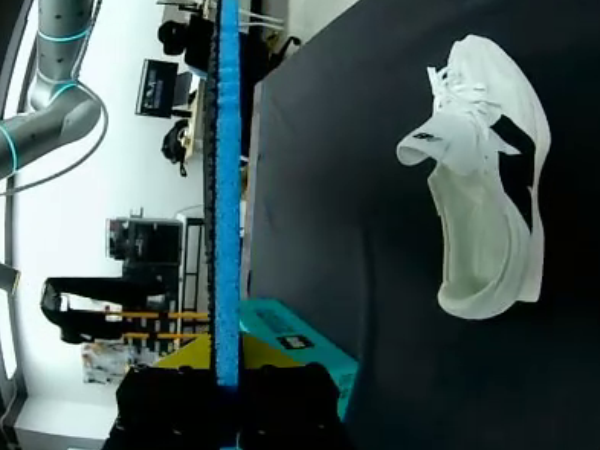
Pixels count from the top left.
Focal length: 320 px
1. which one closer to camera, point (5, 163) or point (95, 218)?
point (5, 163)
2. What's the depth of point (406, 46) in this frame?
roughly 43 cm
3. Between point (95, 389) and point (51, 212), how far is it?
roughly 207 cm
